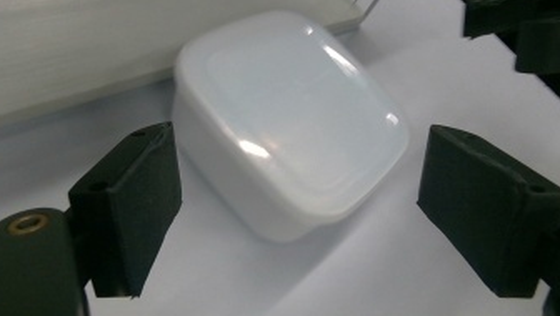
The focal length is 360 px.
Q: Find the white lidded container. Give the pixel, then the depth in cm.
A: (290, 115), 19 centimetres
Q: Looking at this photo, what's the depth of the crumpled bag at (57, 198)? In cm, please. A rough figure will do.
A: can't see any crumpled bag
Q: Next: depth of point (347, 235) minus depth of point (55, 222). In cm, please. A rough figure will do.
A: 18 centimetres
